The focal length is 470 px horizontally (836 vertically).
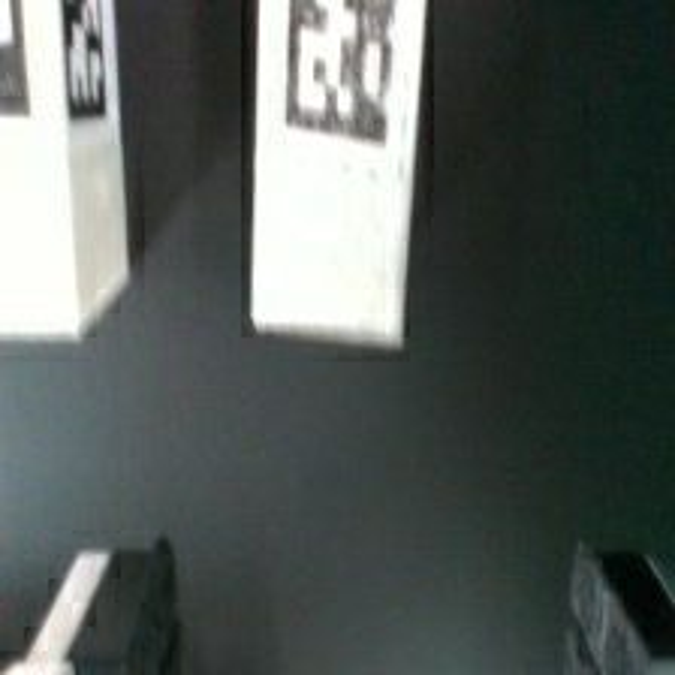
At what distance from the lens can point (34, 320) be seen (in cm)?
8.9

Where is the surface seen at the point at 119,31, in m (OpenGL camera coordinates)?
(-0.051, 0.039, -0.110)

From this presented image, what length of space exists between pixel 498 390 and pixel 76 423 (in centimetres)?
11.2

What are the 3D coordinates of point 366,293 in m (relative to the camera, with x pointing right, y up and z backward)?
(0.005, 0.004, -0.093)

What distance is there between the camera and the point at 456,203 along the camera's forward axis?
0.125 meters

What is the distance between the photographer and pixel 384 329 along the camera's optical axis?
0.095 meters

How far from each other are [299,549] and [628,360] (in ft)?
0.323

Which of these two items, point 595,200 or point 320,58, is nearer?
point 320,58

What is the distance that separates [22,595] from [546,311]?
0.148 m

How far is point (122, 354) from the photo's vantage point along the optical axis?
12.0cm

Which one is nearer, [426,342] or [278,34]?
[278,34]

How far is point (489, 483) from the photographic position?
13.7cm

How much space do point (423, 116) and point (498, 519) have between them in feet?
0.228

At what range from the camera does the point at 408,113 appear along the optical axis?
0.090m

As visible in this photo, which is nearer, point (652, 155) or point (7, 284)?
point (7, 284)

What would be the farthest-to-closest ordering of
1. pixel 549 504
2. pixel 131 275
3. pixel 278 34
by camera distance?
pixel 549 504 → pixel 131 275 → pixel 278 34

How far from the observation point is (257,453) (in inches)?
5.06

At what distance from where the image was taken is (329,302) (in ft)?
0.305

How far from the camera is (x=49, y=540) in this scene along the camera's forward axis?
0.411 feet

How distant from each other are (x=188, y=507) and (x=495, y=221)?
93 mm

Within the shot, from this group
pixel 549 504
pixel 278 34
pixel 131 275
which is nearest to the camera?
pixel 278 34

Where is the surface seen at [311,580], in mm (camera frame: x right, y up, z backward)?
(-9, -40, -136)
